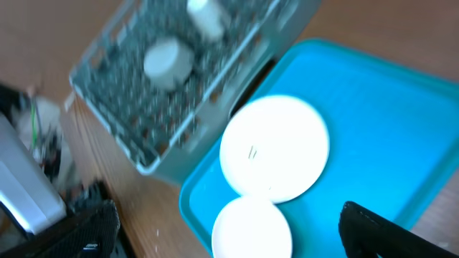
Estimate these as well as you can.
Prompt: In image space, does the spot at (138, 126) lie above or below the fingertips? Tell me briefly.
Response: In the picture, the spot at (138, 126) is above the fingertips.

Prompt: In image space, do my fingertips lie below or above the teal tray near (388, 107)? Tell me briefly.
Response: The fingertips appear below the teal tray near (388, 107) in the image.

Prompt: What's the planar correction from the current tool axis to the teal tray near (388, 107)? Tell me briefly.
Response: Move 23.7 cm right and 4.3 cm down.

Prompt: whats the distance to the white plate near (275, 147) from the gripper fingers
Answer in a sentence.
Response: From the fingertips, the distance to the white plate near (275, 147) comes to 30.7 cm.

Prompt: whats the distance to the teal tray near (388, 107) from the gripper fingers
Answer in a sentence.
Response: From the fingertips, the distance to the teal tray comes to 35.1 cm.

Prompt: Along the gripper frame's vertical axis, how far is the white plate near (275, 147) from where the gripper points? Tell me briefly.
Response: Move the gripper 12.1 cm down.

